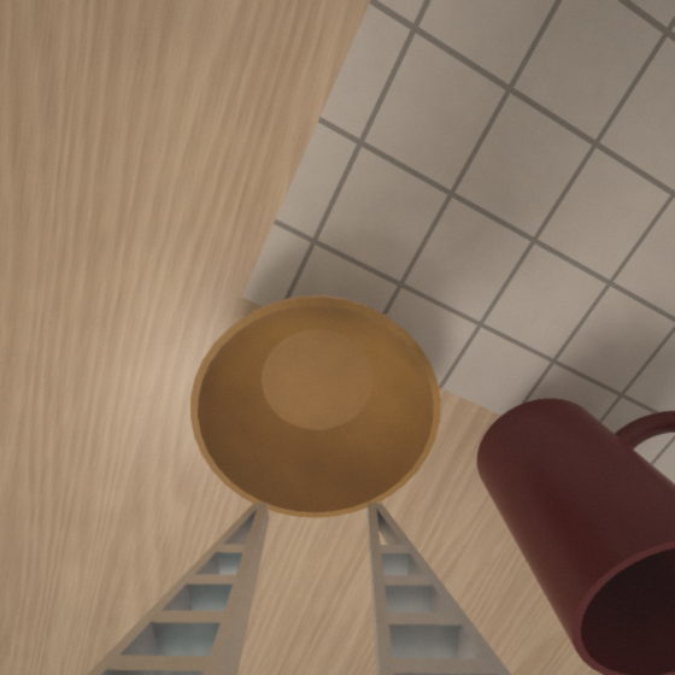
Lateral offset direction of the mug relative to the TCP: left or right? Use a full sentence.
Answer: To line up with the mug, the gripper must shift right.
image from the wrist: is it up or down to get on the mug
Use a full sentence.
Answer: As shown by the wrist cam, the gripper reaches the mug in aim by moving down.
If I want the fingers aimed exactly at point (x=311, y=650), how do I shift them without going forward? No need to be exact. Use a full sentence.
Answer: Aiming the tool tip at point (x=311, y=650) without moving forward requires 1cm to the left and 20cm down.
